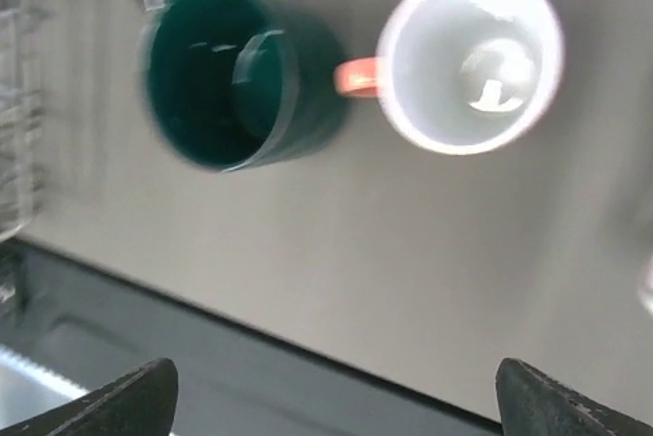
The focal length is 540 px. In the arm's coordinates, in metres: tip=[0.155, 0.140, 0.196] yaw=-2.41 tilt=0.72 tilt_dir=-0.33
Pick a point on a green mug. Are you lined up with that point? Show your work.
Green mug: pixel (241, 65)
Going straight down, the gripper lands at: (465, 253)
Offset right in the image ≈ -0.136 m
Offset up in the image ≈ 0.107 m
Image right, in the arm's axes = (cos(yaw), sin(yaw)) = (cos(-2.41), sin(-2.41)) = (-0.744, -0.668)
Image up, in the arm's axes = (-sin(yaw), cos(yaw)) = (0.668, -0.744)
Move = offset right * image right + offset up * image up = -0.136 * (-0.744, -0.668) + 0.107 * (0.668, -0.744) = (0.173, 0.011) m
New position = tip + move = (0.155, 0.140) + (0.173, 0.011) = (0.328, 0.151) m
Distance to move = sqrt(0.173^2 + 0.011^2) = 0.173 m
Lined up (within 0.02 m)? 0.173 >= 0.02, so no
